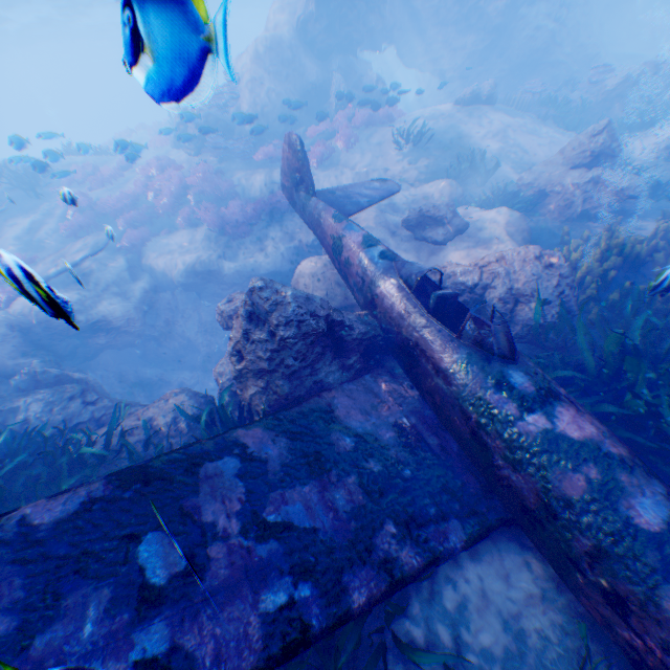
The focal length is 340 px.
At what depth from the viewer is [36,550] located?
2.70 meters

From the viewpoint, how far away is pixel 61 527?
287 cm

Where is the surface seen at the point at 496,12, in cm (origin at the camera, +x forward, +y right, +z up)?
(1798, 868, 1734)

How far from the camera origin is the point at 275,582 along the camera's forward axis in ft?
9.70

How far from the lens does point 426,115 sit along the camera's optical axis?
16422mm

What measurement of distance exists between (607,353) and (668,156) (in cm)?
1164

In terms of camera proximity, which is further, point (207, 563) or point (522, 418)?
point (522, 418)

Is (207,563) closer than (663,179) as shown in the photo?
Yes

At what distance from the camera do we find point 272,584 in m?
2.94

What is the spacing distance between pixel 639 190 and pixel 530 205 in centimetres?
254

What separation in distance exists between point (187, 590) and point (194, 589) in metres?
0.05

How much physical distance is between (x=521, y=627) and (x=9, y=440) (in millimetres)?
7598

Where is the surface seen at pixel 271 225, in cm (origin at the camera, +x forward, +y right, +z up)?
(1519, -287, 496)

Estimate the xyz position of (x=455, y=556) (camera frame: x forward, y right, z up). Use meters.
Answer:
(3.64, 1.31, -2.40)

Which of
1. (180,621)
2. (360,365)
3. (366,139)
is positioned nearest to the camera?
(180,621)

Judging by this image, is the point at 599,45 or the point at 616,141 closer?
the point at 616,141

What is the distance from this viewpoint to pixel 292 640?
2.63 metres

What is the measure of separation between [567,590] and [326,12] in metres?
24.4

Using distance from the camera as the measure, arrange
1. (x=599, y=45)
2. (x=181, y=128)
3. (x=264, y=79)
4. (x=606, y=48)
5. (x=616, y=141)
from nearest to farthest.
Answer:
(x=616, y=141), (x=264, y=79), (x=181, y=128), (x=599, y=45), (x=606, y=48)

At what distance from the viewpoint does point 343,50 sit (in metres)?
19.0

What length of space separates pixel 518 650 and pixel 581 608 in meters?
0.82

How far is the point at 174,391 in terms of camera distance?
7148 mm

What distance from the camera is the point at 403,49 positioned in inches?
893
